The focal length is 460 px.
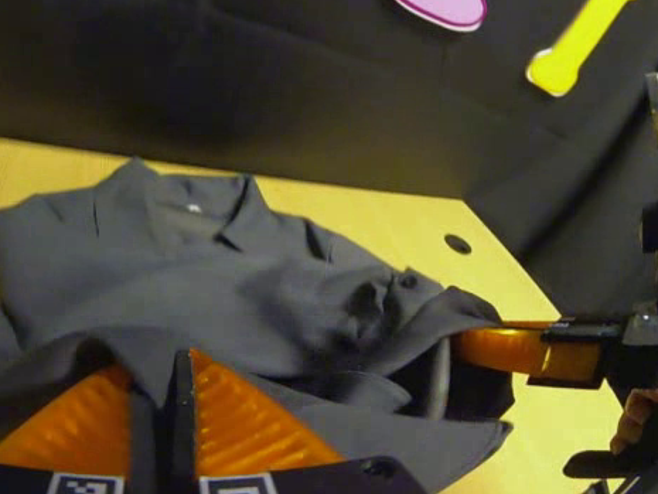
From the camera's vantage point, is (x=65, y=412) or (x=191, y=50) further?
(x=191, y=50)

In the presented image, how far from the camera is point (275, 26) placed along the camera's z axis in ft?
1.30

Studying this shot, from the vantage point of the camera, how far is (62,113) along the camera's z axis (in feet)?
1.34

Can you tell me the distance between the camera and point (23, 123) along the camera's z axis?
0.40 metres

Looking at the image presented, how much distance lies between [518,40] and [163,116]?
484 mm

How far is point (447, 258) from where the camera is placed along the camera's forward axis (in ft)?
2.32

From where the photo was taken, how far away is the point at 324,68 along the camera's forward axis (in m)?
0.47

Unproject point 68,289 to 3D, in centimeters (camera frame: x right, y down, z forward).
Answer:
(-20.1, 4.6, 31.7)

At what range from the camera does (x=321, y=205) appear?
649 millimetres

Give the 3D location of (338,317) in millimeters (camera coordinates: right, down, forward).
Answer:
(13, 77, 435)

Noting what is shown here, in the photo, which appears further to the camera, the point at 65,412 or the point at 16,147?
the point at 16,147

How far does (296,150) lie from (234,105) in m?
0.13

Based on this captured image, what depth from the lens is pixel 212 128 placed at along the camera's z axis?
501 mm

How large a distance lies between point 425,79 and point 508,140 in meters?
0.25

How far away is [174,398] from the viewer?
11.3 cm

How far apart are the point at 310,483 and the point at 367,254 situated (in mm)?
498

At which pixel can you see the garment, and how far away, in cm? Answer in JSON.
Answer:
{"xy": [197, 273], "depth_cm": 39.7}

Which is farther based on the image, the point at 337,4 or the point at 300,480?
the point at 337,4
